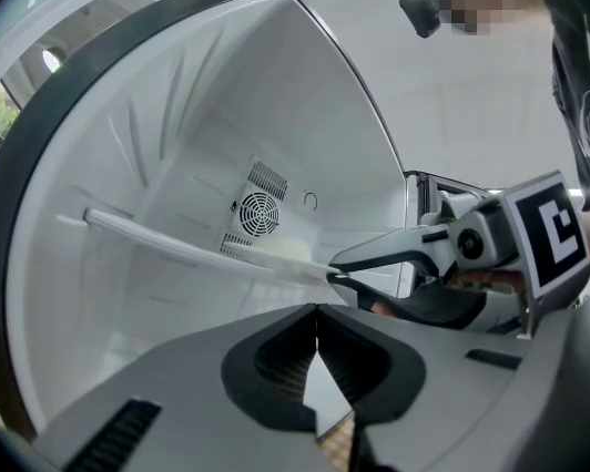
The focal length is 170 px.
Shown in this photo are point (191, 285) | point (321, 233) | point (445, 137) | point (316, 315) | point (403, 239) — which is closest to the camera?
point (316, 315)

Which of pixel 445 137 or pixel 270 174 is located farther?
pixel 445 137

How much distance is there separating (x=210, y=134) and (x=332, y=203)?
309 millimetres

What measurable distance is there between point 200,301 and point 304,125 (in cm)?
32.1

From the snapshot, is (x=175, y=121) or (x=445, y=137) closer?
(x=175, y=121)

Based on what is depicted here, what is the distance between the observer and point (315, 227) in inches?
16.27

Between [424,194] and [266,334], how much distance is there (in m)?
0.349

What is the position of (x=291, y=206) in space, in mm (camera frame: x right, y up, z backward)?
(-9, 64, -358)

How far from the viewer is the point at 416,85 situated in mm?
1498

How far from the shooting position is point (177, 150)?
7.91 inches

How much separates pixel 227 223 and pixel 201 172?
0.090 m

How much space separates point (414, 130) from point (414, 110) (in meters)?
0.395

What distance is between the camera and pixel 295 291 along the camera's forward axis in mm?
378

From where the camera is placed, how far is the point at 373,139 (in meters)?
0.222

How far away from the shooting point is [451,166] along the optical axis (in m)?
2.445

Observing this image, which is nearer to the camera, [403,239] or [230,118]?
[403,239]

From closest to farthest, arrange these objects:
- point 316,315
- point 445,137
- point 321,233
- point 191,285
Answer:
1. point 316,315
2. point 191,285
3. point 321,233
4. point 445,137

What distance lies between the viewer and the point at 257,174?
0.300 metres

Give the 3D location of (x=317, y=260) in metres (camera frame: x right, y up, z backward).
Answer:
(0.053, -0.060, -0.393)

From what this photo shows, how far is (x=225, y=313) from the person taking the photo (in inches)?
10.58

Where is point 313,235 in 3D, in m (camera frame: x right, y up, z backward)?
(0.045, 0.001, -0.409)

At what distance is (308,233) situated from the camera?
0.398m

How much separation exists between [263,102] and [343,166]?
18.4 cm
